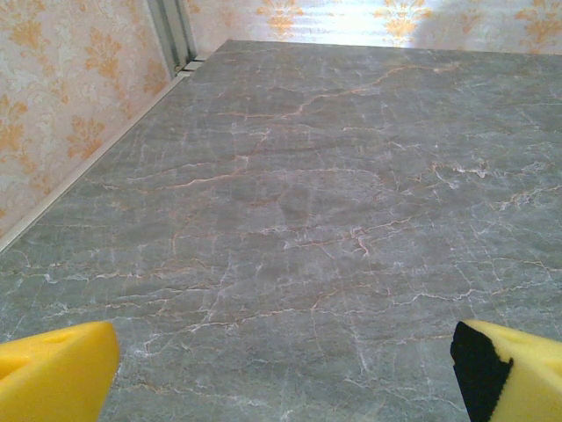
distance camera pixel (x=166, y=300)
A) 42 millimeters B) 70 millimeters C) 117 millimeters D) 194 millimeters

D

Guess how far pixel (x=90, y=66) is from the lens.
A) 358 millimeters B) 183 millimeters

A

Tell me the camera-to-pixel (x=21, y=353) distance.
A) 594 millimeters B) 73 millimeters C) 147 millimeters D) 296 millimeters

B

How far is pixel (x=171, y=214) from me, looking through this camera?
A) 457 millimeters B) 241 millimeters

B

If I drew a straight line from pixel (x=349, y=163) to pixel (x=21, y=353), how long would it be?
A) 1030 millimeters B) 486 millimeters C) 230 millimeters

C

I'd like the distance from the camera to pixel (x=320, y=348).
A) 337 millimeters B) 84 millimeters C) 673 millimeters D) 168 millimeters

D

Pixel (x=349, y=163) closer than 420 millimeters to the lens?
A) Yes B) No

A

